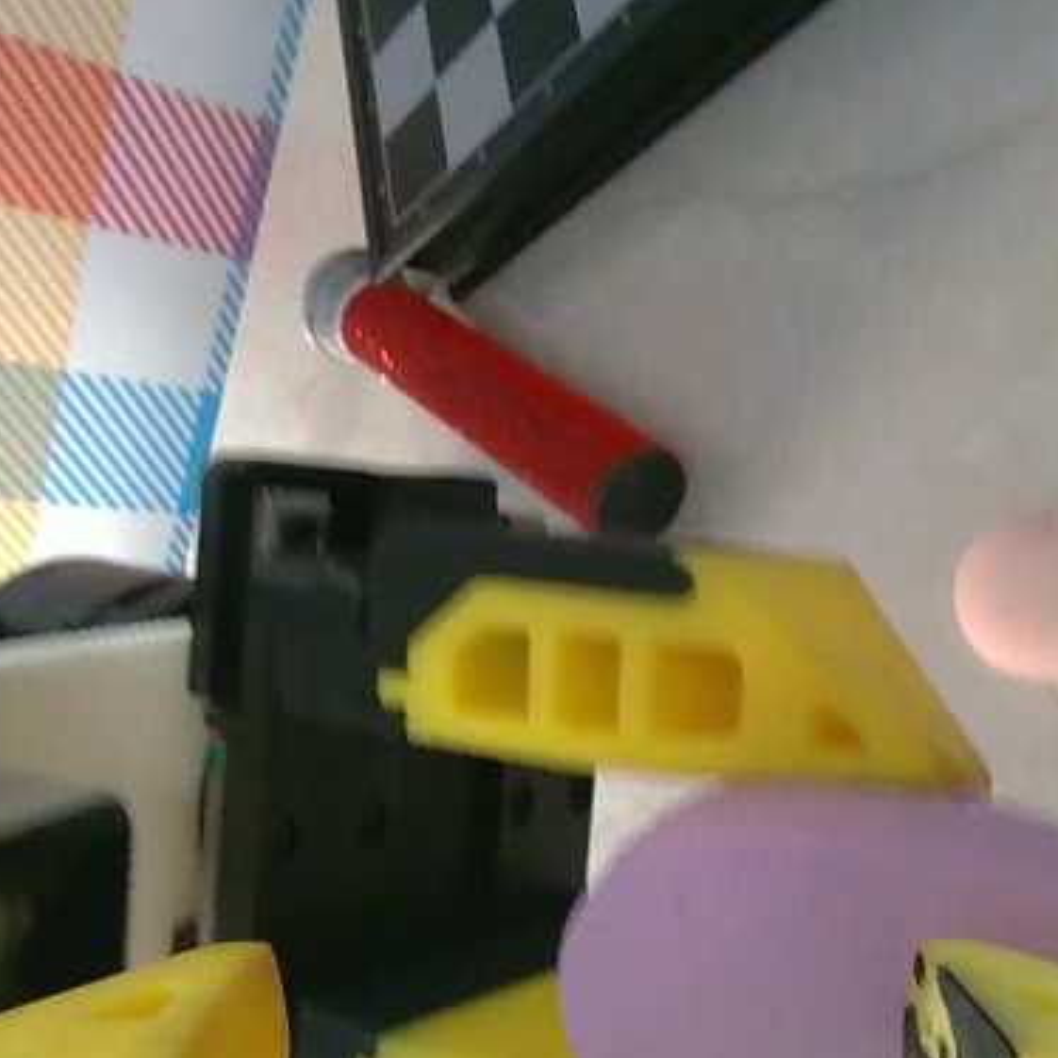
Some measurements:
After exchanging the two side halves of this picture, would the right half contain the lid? no
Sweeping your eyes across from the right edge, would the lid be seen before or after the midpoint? before
